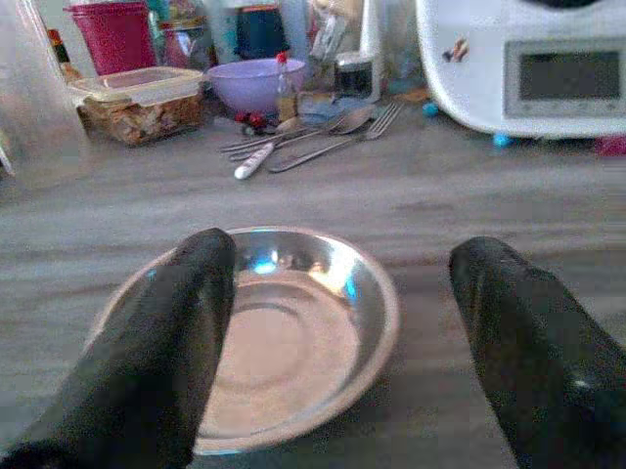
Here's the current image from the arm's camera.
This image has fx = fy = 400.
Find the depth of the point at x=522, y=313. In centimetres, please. About 7 cm from the camera.
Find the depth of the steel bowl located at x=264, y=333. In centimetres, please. I'd estimate 20 cm.
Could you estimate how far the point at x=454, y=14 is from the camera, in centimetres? Depth: 40 cm.
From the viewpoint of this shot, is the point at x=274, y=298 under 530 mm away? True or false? true
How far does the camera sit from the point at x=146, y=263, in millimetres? It's 256 mm away.
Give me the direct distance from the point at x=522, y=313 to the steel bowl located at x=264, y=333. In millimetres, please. The distance is about 147 mm.
